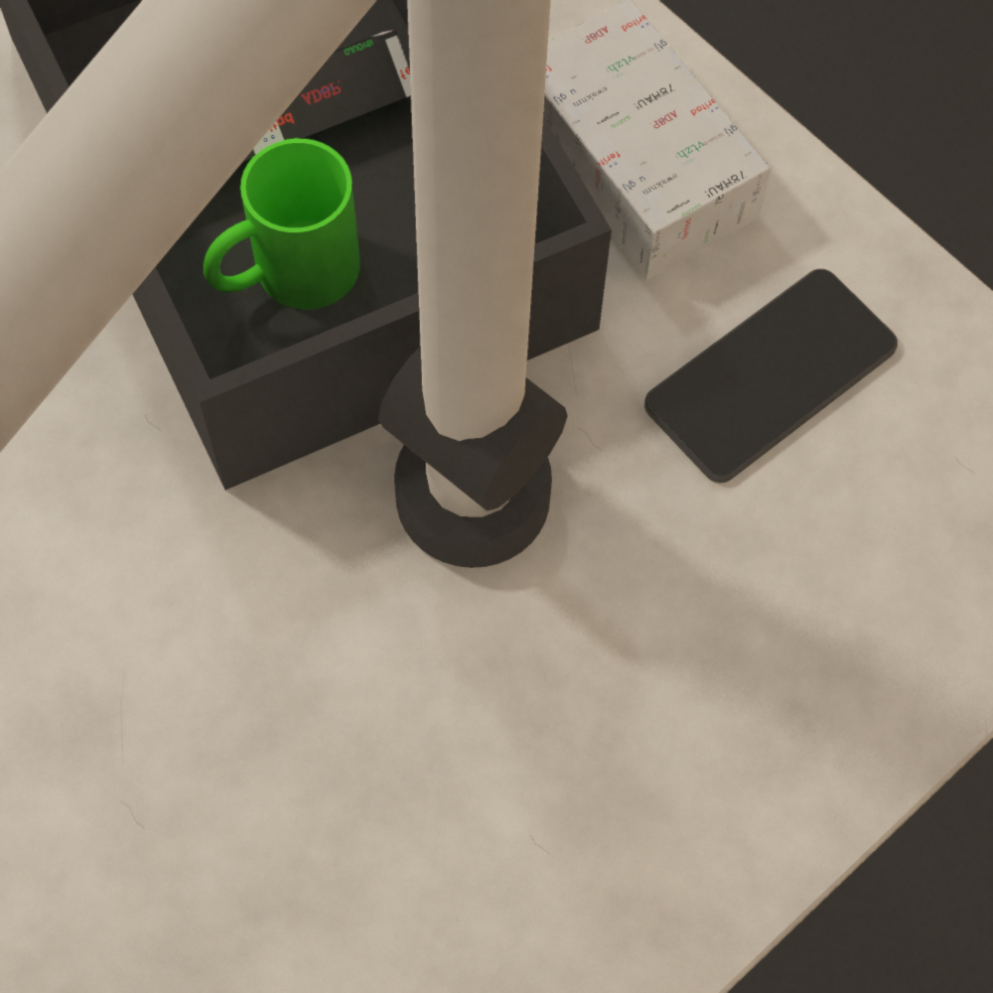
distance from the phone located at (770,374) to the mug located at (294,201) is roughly 323 mm
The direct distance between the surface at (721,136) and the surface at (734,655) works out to 334 mm.
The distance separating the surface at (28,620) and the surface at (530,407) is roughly 338 mm.
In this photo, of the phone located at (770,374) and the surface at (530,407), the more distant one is the phone located at (770,374).
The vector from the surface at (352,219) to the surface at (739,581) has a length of 324 mm.
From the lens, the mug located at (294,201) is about 1222 mm away.
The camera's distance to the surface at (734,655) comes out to 1134 mm.
